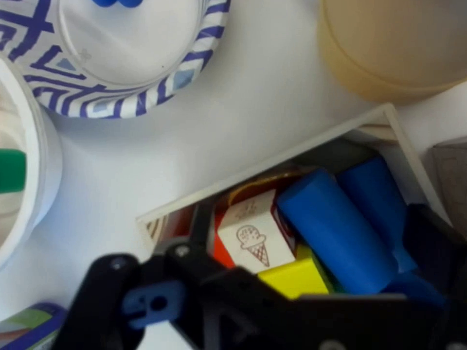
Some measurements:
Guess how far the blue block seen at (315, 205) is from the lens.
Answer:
~16.3 cm
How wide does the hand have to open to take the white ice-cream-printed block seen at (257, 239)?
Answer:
~3.0 cm
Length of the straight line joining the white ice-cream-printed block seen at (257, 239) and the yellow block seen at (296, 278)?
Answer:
~2.6 cm
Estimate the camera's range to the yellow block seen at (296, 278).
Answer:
~16.7 cm
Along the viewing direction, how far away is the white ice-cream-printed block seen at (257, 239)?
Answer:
~16.6 cm
